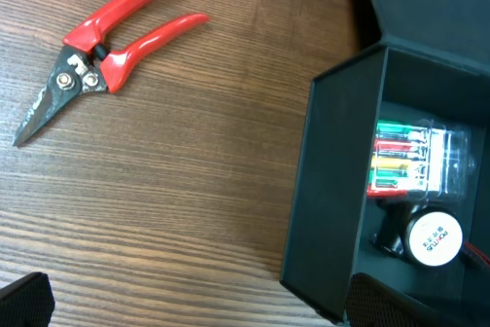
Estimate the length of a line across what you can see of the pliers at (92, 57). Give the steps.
Real span ≈ 5.1 cm
Edge pixels: (71, 30), (118, 90)
Span in pixels = sqrt((118 - 71)^2 + (90 - 30)^2) = 76 px
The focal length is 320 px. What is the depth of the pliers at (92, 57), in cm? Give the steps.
Depth = focal length * real span / span in pixels = 320 * 5.1 / 76 = 21.5 cm
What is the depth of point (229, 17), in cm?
26.0
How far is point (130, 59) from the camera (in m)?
0.229
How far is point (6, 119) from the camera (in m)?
0.226
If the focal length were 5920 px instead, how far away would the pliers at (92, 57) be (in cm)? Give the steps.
Depth = focal length * real span / span in pixels = 5920 * 5.1 / 76 = 397.3 cm
